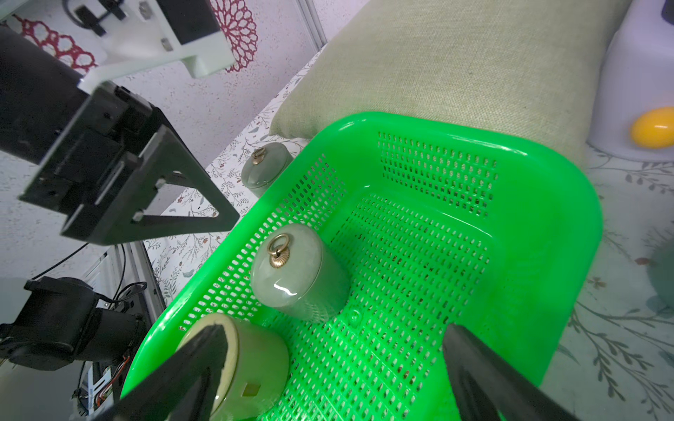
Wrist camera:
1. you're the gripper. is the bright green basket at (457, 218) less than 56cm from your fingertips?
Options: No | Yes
Yes
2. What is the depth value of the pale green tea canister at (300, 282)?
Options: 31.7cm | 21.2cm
21.2cm
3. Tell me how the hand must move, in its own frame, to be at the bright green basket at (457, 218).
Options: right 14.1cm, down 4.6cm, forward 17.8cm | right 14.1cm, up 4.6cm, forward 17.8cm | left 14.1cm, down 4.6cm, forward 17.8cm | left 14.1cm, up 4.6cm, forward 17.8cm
right 14.1cm, down 4.6cm, forward 17.8cm
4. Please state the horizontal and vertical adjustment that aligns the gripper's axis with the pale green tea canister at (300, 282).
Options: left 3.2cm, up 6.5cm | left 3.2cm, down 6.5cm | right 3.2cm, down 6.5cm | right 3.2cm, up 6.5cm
left 3.2cm, down 6.5cm
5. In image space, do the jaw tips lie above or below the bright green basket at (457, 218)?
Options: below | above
below
